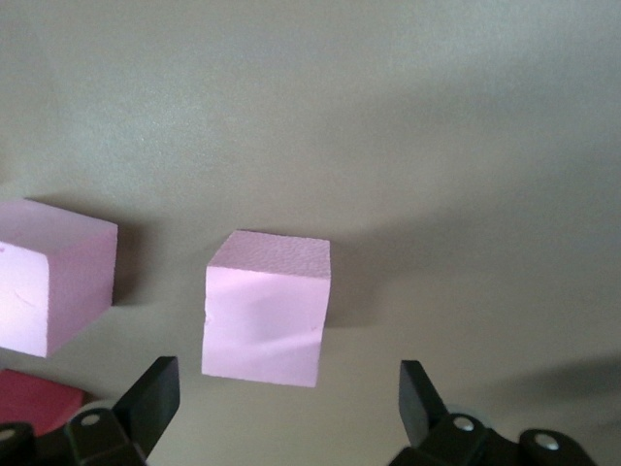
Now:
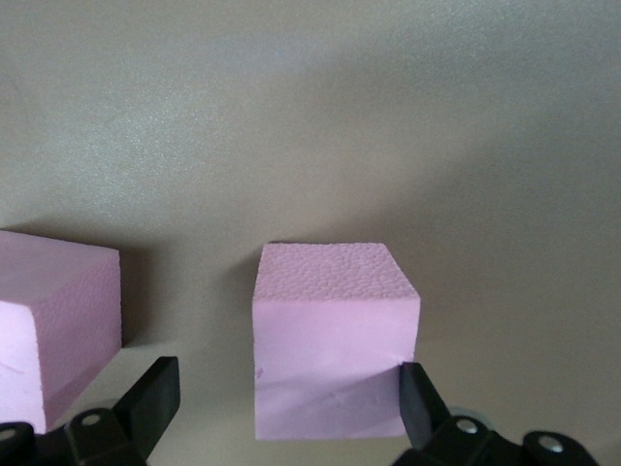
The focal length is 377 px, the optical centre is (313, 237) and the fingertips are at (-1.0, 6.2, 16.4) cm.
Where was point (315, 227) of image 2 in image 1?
[276, 222]
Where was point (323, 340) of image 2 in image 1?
[258, 302]
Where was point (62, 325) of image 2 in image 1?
[68, 275]
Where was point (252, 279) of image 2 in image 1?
[214, 252]
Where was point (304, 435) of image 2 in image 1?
[238, 375]
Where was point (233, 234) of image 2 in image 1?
[210, 221]
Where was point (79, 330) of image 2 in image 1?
[79, 282]
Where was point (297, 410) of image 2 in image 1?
[234, 354]
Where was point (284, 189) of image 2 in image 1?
[254, 189]
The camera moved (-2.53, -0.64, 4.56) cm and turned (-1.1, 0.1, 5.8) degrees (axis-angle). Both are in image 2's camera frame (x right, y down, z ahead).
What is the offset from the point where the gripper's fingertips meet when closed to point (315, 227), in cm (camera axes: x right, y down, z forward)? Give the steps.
In image 1: (276, 222)
Lens distortion: small
Without the rotation = (276, 222) rotated by (1.1, -0.1, -5.8) degrees = (274, 219)
Parallax in x = 274 - 315 = -41 px
Pixels from centre = 274 - 313 = -39 px
Depth = (focal length · move right - pixels from centre · move ahead) / parallax = (377 · (-2.53) - (-39) · 4.56) / (-41) = (-953.81 - (-177.84)) / (-41) = -775.97 / (-41) = 18.9 cm
Right of the camera = (x - centre x) · depth / focal length = (315 - 313) · 18.9 / 377 = 0.1 cm
Down from the camera = (y - centre y) · depth / focal length = (227 - 237) · 18.9 / 377 = -0.5 cm
From the fingertips = (right, down, depth) - fingertips = (0.1, -0.5, 18.9) - (-1.0, 6.2, 16.4) = (1.1, -6.7, 2.5) cm
Would closing now pinch that exact spot? no
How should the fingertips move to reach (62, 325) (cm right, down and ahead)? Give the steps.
In image 1: (68, 275)
Lens distortion: small
Without the rotation = (68, 275) rotated by (1.1, -0.1, -5.8) degrees = (72, 292)
Parallax in y = 292 - 325 = -33 px
Pixels from centre = 292 - 237 = 55 px
Depth = (focal length · move down - pixels from centre · move ahead) / parallax = (377 · (-0.64) - 55 · 4.56) / (-33) = (-241.28 - 250.8) / (-33) = -492.08 / (-33) = 14.9 cm
Right of the camera = (x - centre x) · depth / focal length = (62 - 313) · 14.9 / 377 = -9.9 cm
Down from the camera = (y - centre y) · depth / focal length = (325 - 237) · 14.9 / 377 = 3.5 cm
From the fingertips = (right, down, depth) - fingertips = (-9.9, 3.5, 14.9) - (-1.0, 6.2, 16.4) = (-8.9, -2.7, -1.5) cm
Would closing now pinch that exact spot? no
